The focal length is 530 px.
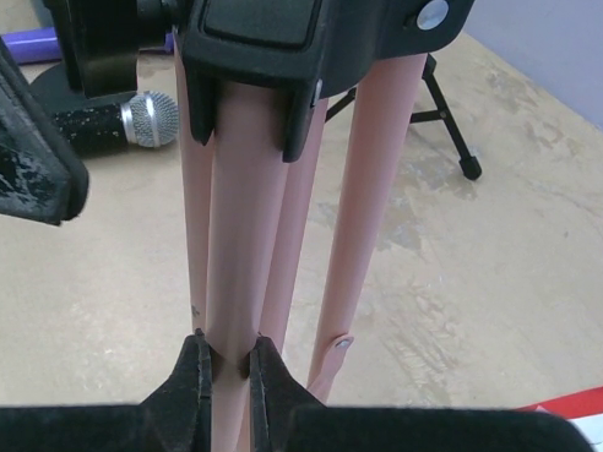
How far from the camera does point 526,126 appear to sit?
567mm

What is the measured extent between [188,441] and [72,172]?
3.34 inches

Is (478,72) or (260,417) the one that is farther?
(478,72)

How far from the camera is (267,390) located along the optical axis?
0.320ft

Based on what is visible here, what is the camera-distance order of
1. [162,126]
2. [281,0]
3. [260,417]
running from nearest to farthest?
[281,0], [260,417], [162,126]

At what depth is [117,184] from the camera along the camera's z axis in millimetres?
458

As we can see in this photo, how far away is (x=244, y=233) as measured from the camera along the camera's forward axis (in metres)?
0.098

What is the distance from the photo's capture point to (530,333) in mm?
418

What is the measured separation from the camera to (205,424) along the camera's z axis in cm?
8.3

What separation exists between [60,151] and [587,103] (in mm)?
585

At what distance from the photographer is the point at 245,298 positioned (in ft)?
0.373

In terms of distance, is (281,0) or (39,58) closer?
(281,0)

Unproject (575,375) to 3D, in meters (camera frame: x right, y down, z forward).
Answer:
(0.193, 0.106, 0.402)

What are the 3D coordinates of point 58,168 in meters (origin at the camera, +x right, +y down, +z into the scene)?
(-0.060, -0.014, 0.125)

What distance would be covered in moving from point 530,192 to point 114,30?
49.0cm

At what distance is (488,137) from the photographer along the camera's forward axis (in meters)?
0.550

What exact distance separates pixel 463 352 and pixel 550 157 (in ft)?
0.799

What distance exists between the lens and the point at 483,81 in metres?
0.605

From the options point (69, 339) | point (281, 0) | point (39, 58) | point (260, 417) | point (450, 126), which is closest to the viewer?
point (281, 0)

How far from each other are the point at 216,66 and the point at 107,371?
1.115ft

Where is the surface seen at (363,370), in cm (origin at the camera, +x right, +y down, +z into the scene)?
(4.2, 10.2, 38.3)

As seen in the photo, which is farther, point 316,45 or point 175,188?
point 175,188

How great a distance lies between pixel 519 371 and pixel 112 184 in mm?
357
